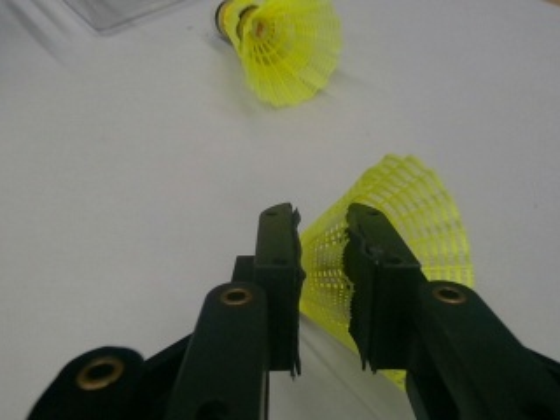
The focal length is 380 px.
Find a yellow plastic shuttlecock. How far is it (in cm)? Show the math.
Location: (282, 32)
Opposite edges: (238, 53), (338, 53)
Apparent size = 338 − 238 = 100 px
True size ≈ 6.4 cm
Depth = focal length × true size / apparent size = 380 × 6.4 / 100 = 24.3 cm
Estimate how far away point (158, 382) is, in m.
0.063
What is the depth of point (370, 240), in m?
0.087
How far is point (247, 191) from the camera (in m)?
0.201
